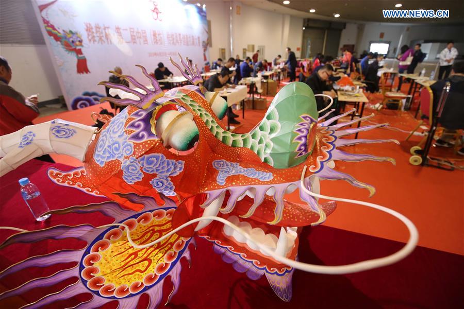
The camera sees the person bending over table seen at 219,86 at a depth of 16 feet.
